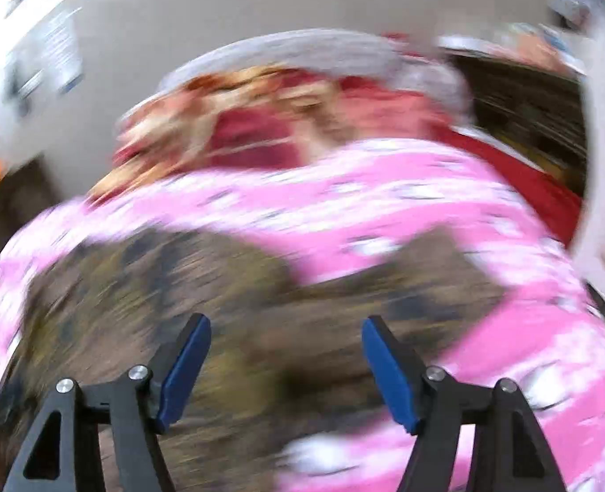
i need the depth for pixel [262, 464] 136 mm
i need the depth for pixel [474, 321] 183 mm
i need the depth for pixel [294, 160] 642 mm
i need the depth for pixel [142, 60] 845 mm
